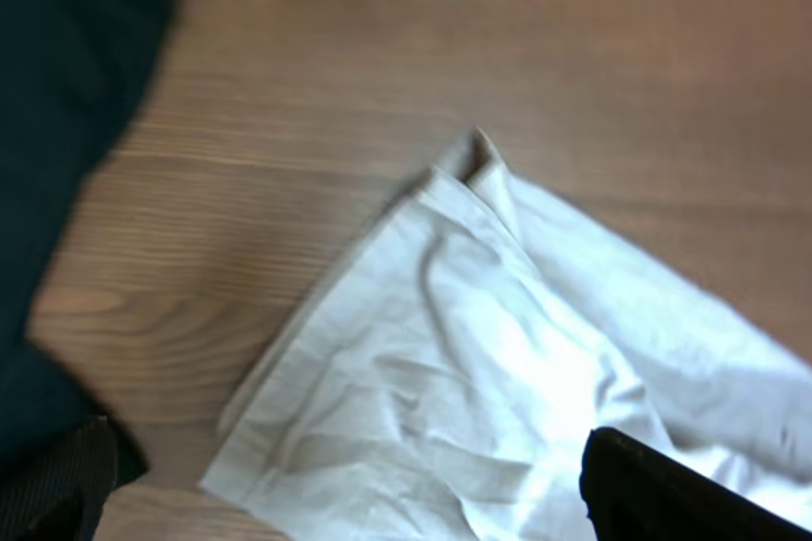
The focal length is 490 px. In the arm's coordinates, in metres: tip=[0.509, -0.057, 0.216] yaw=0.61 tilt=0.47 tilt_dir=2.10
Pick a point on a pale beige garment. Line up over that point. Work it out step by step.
Pale beige garment: pixel (495, 332)
Where the gripper would land: (336, 327)
Gap right in the picture ≈ 0.104 m
Gap up in the picture ≈ -0.003 m
Picture right, in the arm's axes = (cos(yaw), sin(yaw)) = (cos(0.61), sin(0.61)) = (0.820, 0.573)
Picture up, in the arm's axes = (-sin(yaw), cos(yaw)) = (-0.573, 0.820)
Move = gap right × picture right + gap up × picture up = 0.104 × (0.820, 0.573) + (-0.003) × (-0.573, 0.820) = (0.087, 0.057) m
New position = tip + move = (0.509, -0.057) + (0.087, 0.057) = (0.596, 0.000) m
Distance to move = √(0.087² + 0.057²) = 0.104 m
Lined up before the move (within 0.02 m)? 0.104 ≥ 0.02, so no
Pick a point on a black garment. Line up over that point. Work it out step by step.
Black garment: pixel (8, 77)
Where the gripper would land: (336, 327)
Gap right in the picture ≈ -0.201 m
Gap up in the picture ≈ 0.152 m
Picture right, in the arm's axes = (cos(yaw), sin(yaw)) = (cos(0.61), sin(0.61)) = (0.820, 0.573)
Picture up, in the arm's axes = (-sin(yaw), cos(yaw)) = (-0.573, 0.820)
Move = gap right × picture right + gap up × picture up = -0.201 × (0.820, 0.573) + 0.152 × (-0.573, 0.820) = (-0.252, 0.009) m
New position = tip + move = (0.509, -0.057) + (-0.252, 0.009) = (0.257, -0.048) m
Distance to move = √((-0.252)² + 0.009²) = 0.252 m
Lined up before the move (within 0.02 m)? 0.252 ≥ 0.02, so no
